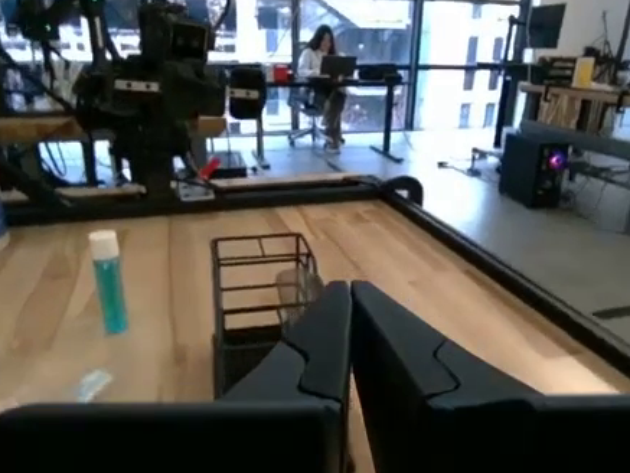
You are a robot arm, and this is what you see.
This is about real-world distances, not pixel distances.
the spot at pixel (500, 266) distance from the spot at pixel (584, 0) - 17.2 feet.
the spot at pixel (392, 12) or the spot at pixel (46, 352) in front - The spot at pixel (46, 352).
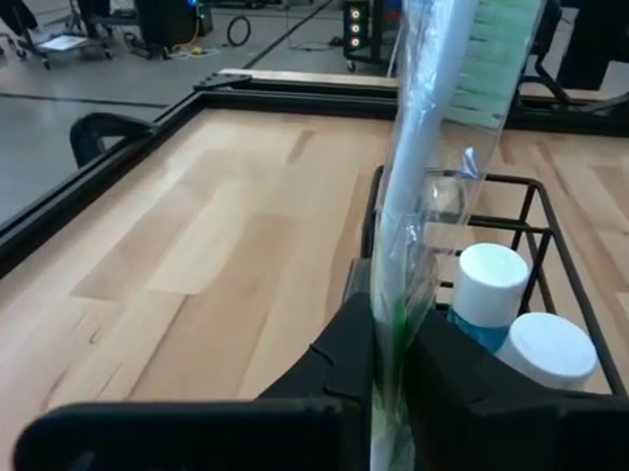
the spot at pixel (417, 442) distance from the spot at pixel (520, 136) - 1.9 feet.
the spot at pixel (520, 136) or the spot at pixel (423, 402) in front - The spot at pixel (423, 402).
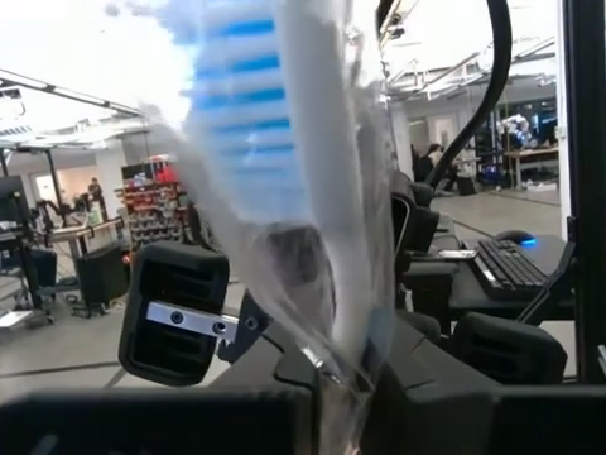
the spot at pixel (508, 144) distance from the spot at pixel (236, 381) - 18.3 feet.
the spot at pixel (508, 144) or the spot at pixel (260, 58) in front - The spot at pixel (260, 58).
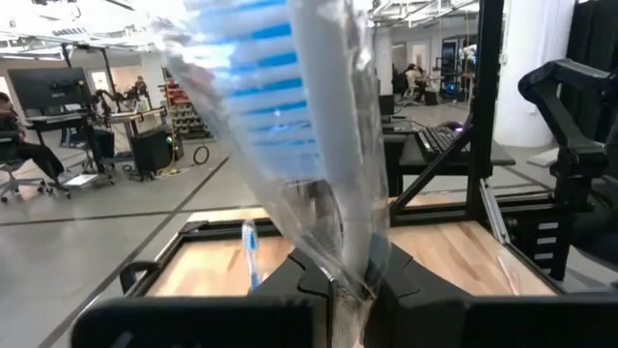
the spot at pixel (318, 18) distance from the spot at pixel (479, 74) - 2.3 feet.
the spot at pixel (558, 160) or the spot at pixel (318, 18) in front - The spot at pixel (318, 18).
